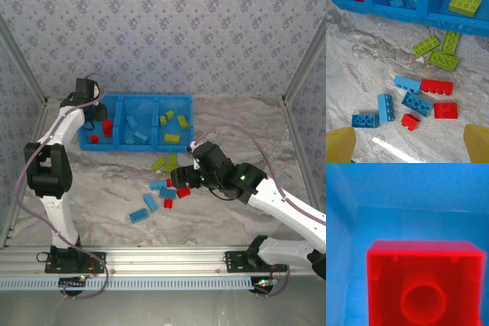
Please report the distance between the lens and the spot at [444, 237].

23.1 cm

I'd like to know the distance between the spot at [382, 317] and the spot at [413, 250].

2.2 cm

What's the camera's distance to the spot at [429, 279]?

6.9 cm

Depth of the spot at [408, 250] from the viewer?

7.1 cm

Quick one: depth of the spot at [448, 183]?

19.1 cm

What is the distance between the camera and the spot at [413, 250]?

7.1 cm

